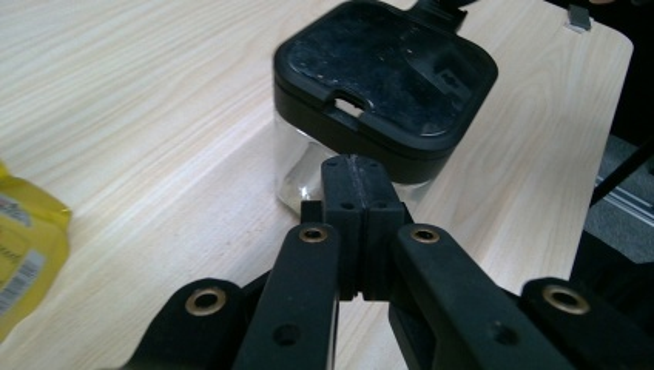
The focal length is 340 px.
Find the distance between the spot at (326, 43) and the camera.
12.6 cm
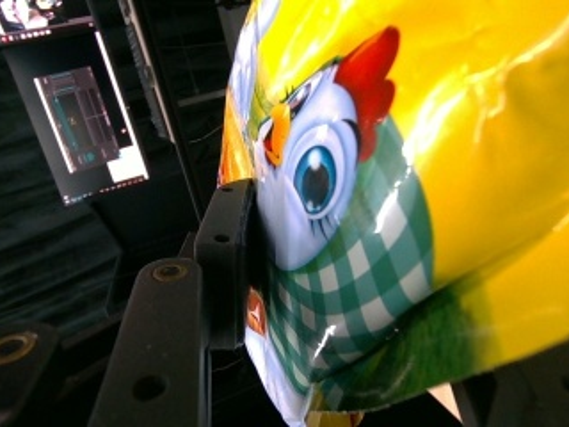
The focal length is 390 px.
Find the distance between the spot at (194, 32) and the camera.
218.8 cm
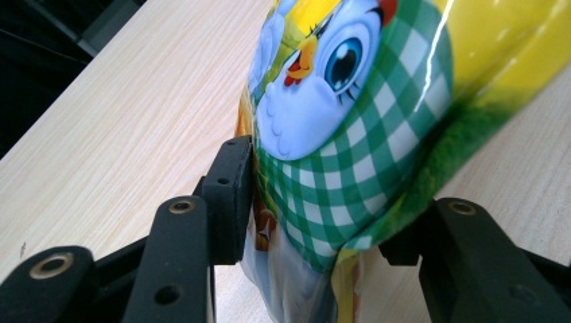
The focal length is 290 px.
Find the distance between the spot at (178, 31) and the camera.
34.1 cm
